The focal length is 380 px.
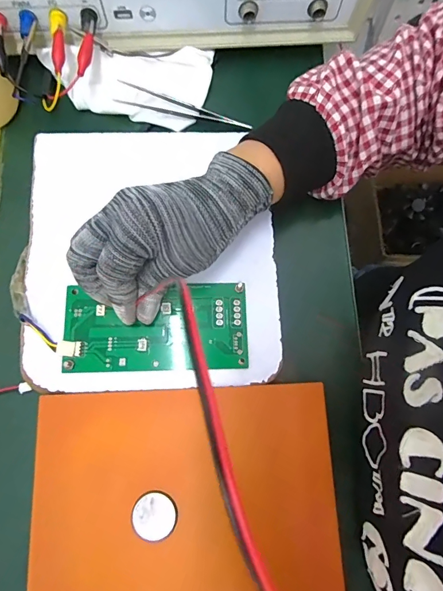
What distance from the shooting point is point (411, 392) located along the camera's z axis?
21.9 centimetres

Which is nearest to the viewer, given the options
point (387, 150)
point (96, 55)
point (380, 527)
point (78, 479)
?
point (380, 527)

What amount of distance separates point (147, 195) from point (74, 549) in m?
0.240

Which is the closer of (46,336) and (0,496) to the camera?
(46,336)

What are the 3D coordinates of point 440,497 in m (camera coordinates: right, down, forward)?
(0.113, 0.104, 0.196)

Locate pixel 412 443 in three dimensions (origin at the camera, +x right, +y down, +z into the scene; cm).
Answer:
(10.7, 8.3, 21.2)

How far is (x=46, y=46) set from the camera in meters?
0.333

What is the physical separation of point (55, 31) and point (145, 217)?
0.206m

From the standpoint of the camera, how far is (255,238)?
0.304m

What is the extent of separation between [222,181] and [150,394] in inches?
6.22

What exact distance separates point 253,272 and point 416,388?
138 millimetres

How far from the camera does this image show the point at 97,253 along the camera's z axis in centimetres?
24.3

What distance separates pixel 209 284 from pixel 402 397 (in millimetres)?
152

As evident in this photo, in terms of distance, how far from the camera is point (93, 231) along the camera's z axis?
239 mm

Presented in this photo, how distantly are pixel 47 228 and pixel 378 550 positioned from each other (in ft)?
1.050

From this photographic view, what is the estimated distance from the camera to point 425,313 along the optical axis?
226 mm

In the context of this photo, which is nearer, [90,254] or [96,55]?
[90,254]

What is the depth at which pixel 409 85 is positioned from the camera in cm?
27.8

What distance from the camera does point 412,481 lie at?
0.686ft

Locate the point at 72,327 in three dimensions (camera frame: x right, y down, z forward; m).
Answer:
(-0.110, 0.024, 0.279)

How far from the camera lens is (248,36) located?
0.341m

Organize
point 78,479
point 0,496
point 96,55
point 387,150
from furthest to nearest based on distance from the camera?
point 0,496
point 96,55
point 387,150
point 78,479

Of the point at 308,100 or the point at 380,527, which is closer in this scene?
the point at 380,527
